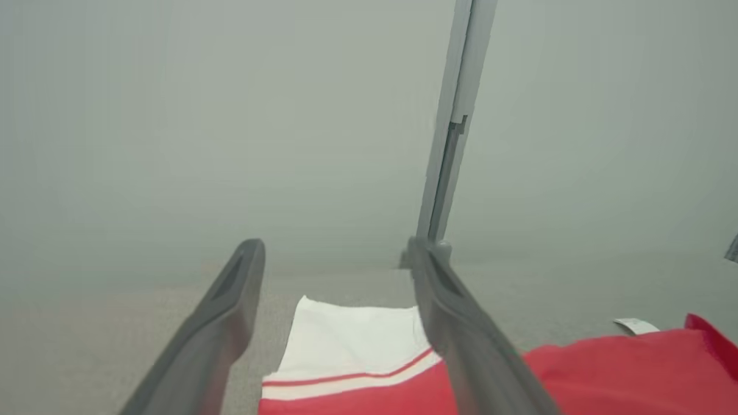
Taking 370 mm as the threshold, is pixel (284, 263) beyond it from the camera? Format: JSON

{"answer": true}

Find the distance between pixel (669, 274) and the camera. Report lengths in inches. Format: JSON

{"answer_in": 19.5}

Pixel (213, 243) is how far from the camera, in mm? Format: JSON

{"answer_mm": 619}

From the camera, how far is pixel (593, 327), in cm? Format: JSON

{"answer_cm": 35.8}

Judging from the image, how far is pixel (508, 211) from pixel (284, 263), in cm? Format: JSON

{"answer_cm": 49.2}

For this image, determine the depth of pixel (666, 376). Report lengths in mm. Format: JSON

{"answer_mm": 298}

